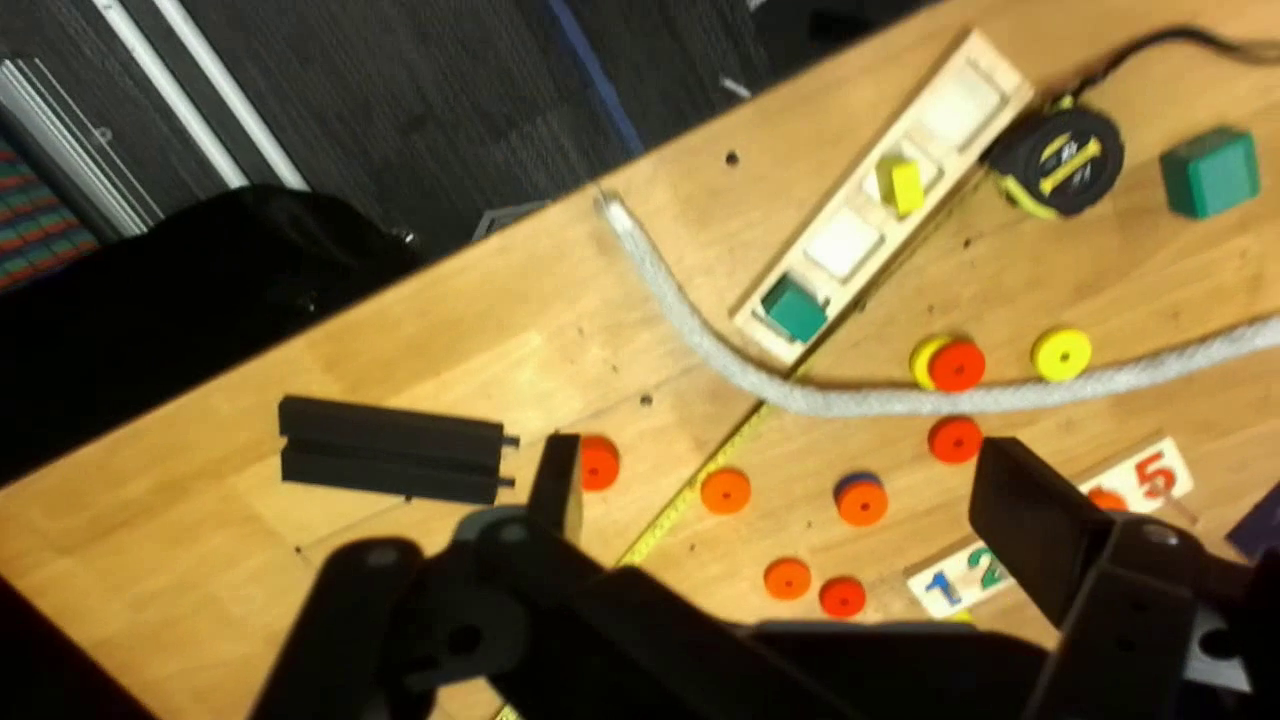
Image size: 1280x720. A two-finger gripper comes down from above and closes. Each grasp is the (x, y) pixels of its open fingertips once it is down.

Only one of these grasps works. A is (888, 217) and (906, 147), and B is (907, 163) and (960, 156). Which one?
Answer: A

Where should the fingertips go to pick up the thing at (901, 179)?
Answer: [[864, 193], [929, 173]]

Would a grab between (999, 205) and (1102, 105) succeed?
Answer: Yes

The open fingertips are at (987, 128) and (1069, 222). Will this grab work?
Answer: Yes

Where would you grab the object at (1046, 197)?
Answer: [[992, 206], [1112, 106]]

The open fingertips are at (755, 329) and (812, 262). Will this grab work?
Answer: Yes

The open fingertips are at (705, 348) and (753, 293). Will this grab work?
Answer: No

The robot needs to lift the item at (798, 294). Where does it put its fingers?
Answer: [[769, 332], [819, 277]]

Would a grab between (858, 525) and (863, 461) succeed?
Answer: Yes

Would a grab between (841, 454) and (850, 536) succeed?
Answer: Yes

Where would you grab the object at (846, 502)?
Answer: [[823, 508], [895, 479]]

